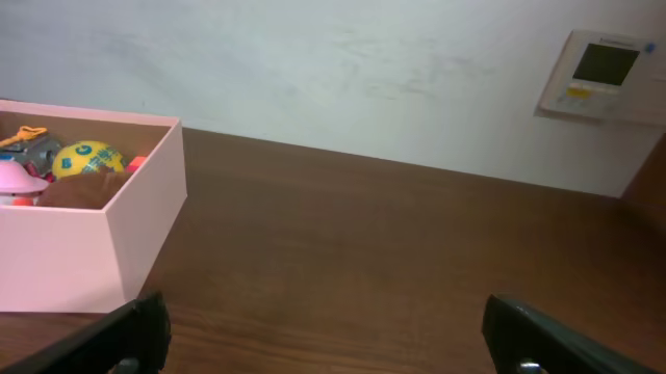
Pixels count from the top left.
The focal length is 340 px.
### How far must the fingertips go to be at the yellow ball?
a: 0.169 metres b: 0.354 metres c: 1.559 metres d: 0.743 metres
b

